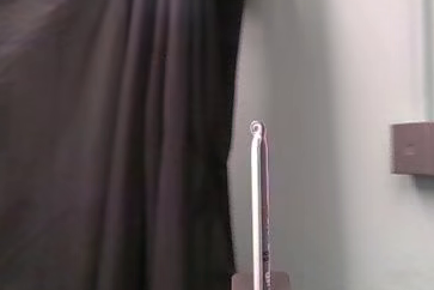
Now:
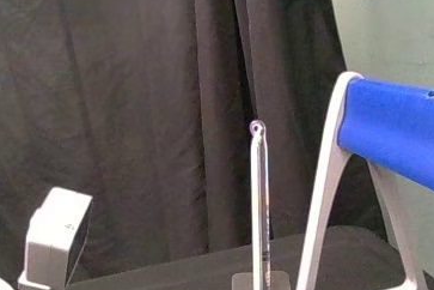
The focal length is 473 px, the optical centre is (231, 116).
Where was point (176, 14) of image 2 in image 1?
[89, 199]
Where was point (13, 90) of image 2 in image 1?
out of view
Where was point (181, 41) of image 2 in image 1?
[89, 224]
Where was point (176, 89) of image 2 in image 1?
[75, 270]
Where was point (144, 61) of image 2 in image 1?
[47, 236]
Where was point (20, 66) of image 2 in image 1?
out of view
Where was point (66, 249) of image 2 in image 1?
out of view
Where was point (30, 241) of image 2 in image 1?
out of view
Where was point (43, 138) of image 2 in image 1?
out of view
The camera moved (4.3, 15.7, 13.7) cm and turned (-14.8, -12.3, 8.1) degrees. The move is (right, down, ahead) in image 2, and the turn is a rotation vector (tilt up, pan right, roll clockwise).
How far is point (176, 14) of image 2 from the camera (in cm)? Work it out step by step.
In image 1: (89, 199)
Lens distortion: small
With the camera's turn undone = (89, 199) rotated by (14.8, 12.3, -8.1) degrees = (200, 86)
Parallax in y = 86 - 14 = 72 px
Pixels from centre = 86 - 116 = -30 px
Depth = (focal length * move down - pixels from centre * move ahead) / parallax = (473 * 15.7 - (-30) * 13.7) / 72 = (7426.1 - (-411)) / 72 = 7837.1 / 72 = 108.8 cm
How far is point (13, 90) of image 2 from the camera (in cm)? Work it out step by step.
In image 1: out of view, so can't triangulate
Depth by eye ≈ 122.7 cm
